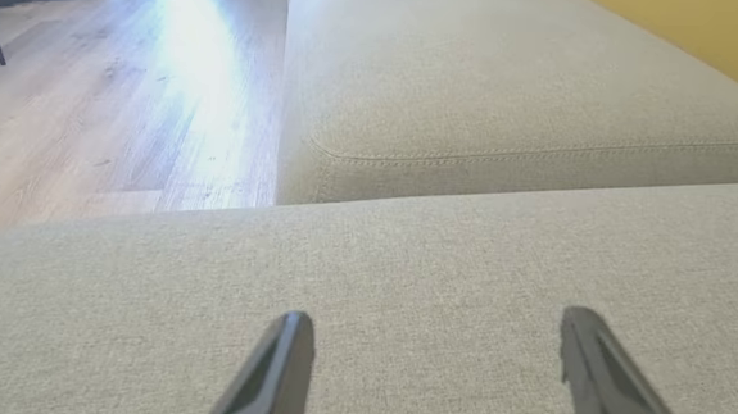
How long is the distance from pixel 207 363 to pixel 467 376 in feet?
0.384

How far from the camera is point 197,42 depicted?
7.509 ft

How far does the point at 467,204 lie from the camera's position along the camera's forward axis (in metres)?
0.424

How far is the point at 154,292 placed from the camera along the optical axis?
1.122 feet

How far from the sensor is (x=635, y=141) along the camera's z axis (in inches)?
24.13

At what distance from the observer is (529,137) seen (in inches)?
24.06

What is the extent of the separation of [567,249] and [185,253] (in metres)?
0.225

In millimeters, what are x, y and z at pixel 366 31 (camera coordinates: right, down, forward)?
(-1, -238, 887)

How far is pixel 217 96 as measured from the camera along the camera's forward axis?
5.919 feet

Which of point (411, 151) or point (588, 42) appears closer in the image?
point (411, 151)

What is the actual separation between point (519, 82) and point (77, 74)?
1.674m

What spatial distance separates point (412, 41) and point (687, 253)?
0.551m

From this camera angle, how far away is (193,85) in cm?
188.3

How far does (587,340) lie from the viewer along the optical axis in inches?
3.59

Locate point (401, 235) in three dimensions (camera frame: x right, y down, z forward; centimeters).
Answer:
(2.0, 1.7, 38.4)

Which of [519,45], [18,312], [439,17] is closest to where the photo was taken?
[18,312]

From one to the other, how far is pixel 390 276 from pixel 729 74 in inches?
28.46

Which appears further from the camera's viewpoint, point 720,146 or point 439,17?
point 439,17

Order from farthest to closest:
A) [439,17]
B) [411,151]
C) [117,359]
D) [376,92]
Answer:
[439,17] > [376,92] > [411,151] > [117,359]

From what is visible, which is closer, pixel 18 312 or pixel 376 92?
pixel 18 312

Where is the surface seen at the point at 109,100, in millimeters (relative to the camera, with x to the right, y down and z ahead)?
(-687, -280, 1781)

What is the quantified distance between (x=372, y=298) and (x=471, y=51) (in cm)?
53.1

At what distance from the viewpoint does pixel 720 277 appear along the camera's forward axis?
1.035 ft
